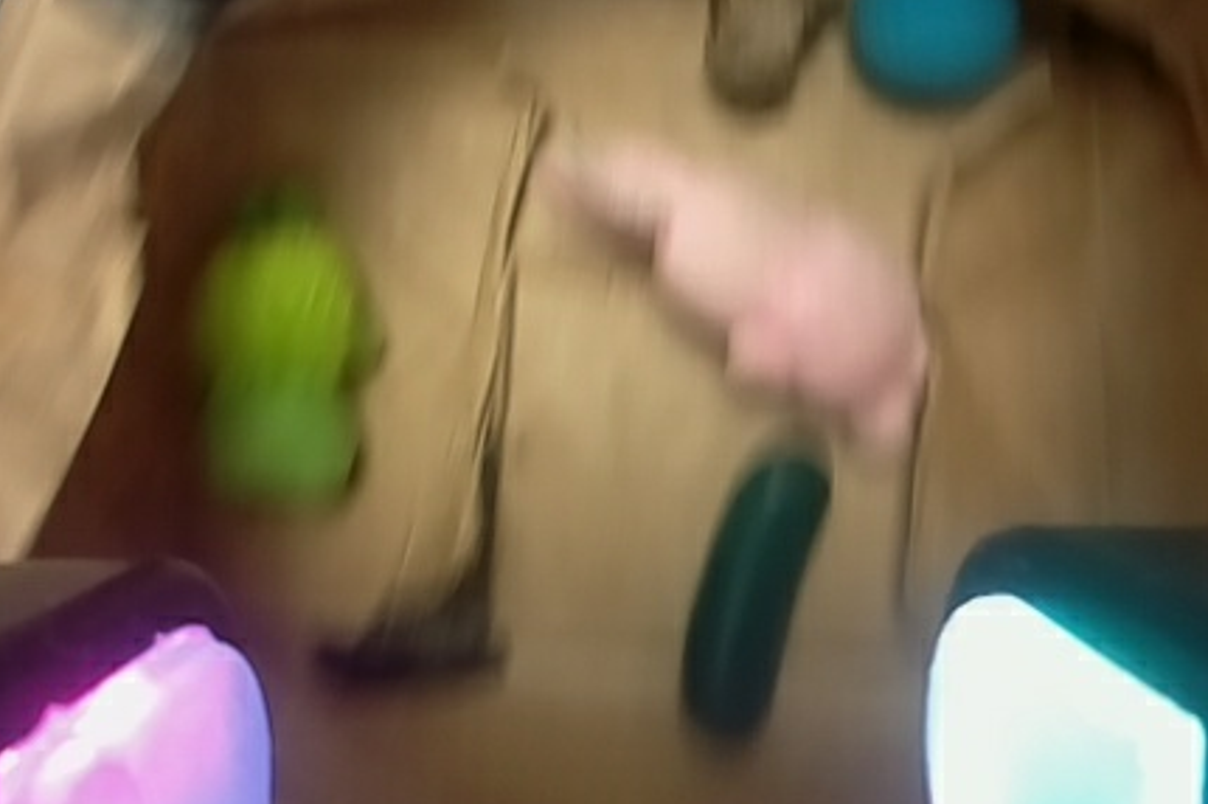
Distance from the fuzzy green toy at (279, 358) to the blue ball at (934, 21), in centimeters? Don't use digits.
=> seventeen centimetres
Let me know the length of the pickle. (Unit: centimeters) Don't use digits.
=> seven centimetres
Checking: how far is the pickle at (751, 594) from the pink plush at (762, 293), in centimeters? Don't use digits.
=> seven centimetres
